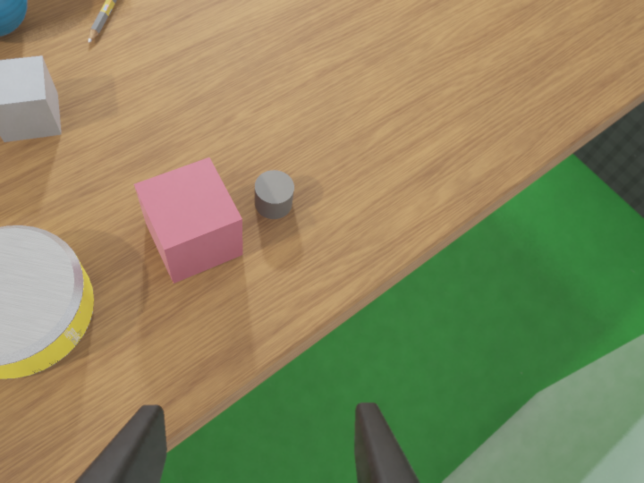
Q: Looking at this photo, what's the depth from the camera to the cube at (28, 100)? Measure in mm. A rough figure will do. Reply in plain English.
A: The cube at (28, 100) sits about 391 millimetres away.
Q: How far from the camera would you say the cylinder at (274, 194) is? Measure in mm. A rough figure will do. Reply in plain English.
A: About 398 millimetres.
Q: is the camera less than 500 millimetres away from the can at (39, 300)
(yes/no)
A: yes
